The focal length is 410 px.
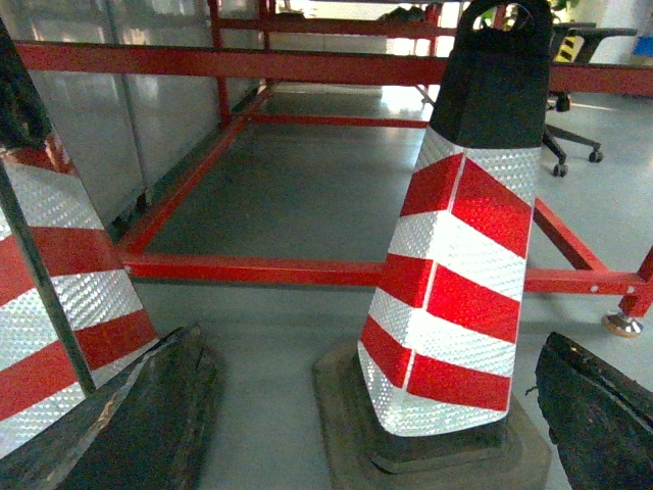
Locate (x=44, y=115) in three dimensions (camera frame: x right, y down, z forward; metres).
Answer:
(-0.317, -0.151, 0.446)

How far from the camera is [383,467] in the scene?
24.60 inches

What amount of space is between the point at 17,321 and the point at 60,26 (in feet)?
2.473

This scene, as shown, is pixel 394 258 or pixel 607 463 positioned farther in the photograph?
pixel 394 258

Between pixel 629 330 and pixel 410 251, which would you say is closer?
pixel 410 251

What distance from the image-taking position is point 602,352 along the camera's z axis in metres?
0.900

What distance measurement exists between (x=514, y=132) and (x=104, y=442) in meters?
0.470

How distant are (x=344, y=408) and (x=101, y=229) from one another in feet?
1.577

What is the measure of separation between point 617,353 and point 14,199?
1092 millimetres

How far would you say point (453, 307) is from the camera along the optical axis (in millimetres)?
521

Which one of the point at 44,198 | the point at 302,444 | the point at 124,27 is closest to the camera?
the point at 44,198

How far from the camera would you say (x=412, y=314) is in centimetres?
53.4

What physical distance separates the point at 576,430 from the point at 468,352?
0.499m

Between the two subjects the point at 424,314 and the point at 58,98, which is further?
the point at 58,98

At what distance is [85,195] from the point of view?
0.505 meters

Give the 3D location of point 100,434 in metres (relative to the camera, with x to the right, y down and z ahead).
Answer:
(-0.037, 0.029, 0.065)

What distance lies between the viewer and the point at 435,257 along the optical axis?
493mm

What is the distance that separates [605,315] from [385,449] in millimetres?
699

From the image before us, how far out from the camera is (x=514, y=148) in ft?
1.473

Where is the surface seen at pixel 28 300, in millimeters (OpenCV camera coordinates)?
(-329, 50, 439)

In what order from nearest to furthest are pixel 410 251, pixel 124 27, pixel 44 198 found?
pixel 44 198 → pixel 410 251 → pixel 124 27

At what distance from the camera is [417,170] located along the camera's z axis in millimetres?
534

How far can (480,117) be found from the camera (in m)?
0.432
